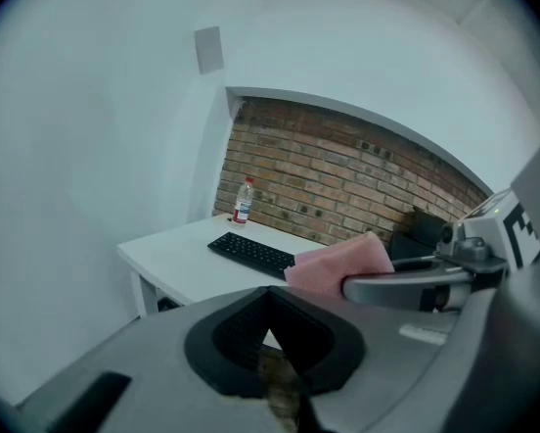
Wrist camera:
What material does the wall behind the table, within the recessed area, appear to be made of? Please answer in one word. Brick
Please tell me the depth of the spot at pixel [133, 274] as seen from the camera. approx. 277 millimeters
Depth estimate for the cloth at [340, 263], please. approx. 121 millimeters
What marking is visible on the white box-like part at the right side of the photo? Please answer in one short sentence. It bears a black, blocky marker pattern.
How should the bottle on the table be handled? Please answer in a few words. Grip gently and keep upright.
